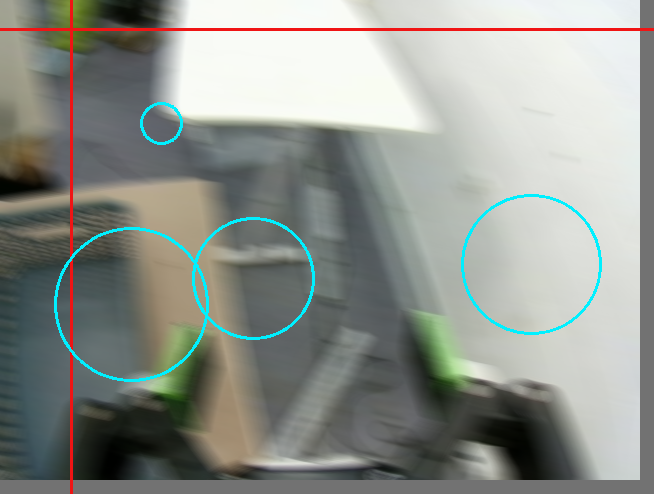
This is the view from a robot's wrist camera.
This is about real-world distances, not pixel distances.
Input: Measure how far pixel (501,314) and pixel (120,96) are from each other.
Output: 2.094 m
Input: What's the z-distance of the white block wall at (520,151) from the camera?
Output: 1.060 m
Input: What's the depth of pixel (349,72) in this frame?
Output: 0.800 m
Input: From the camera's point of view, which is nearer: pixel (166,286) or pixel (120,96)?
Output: pixel (166,286)
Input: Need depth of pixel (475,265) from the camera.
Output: 1.324 m
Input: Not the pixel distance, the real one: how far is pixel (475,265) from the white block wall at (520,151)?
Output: 0.476 m
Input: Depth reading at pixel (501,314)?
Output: 1.210 m
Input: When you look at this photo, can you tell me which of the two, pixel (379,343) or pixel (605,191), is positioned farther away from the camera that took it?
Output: pixel (379,343)
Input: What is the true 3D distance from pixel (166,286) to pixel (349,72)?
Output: 0.649 m
